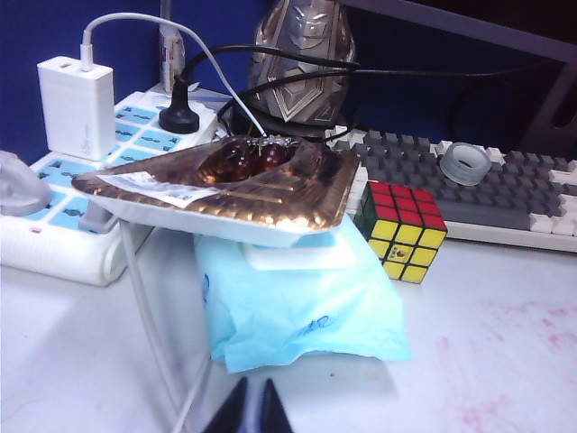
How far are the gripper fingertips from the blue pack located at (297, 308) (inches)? 5.3 inches
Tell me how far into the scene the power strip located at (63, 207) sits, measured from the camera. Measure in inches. 11.0 inches
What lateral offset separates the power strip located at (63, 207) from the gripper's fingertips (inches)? left by 5.9 inches
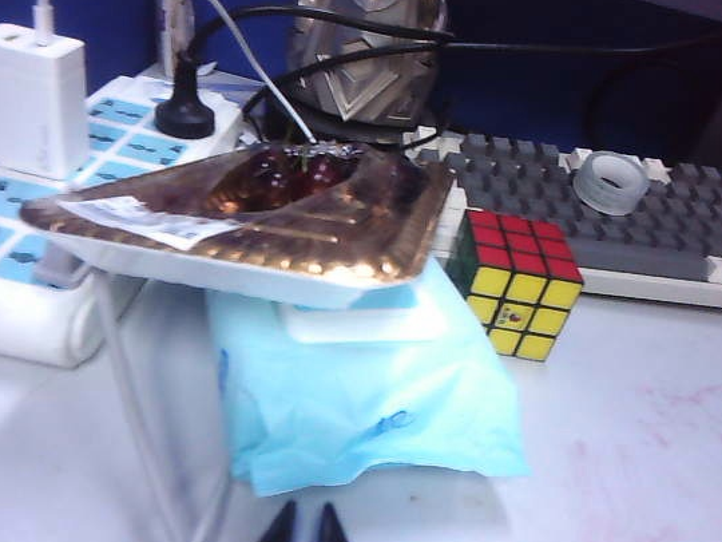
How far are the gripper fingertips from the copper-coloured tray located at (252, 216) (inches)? 6.1 inches
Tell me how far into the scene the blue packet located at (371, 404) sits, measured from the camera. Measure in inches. 9.0 inches
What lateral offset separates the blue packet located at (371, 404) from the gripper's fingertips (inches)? right by 0.4 inches
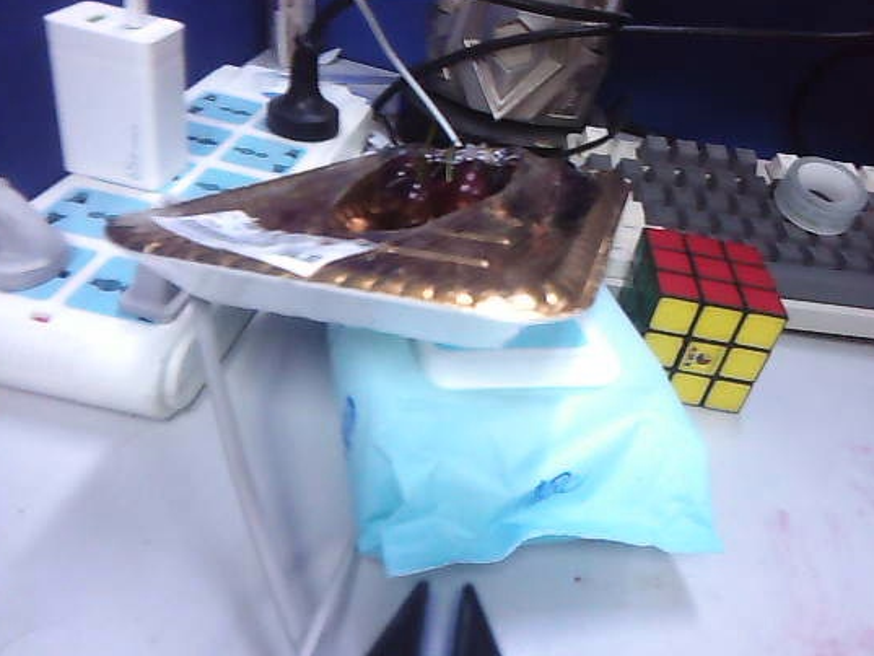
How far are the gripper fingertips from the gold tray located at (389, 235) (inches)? 6.1 inches
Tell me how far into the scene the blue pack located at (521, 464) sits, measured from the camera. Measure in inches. 9.0 inches
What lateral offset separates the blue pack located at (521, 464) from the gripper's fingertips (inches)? right by 0.4 inches
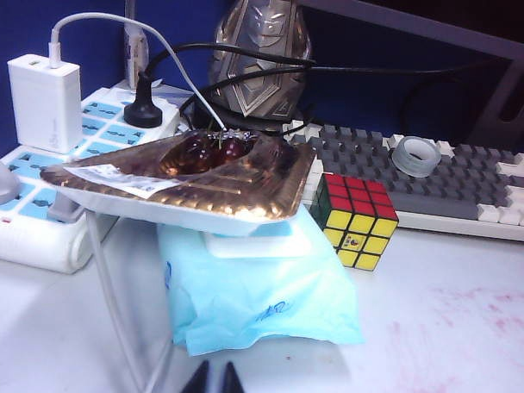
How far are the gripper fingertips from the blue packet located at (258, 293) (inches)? 5.4 inches
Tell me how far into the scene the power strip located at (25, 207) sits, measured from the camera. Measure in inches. 10.7 inches
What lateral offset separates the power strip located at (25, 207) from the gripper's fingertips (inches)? left by 6.0 inches
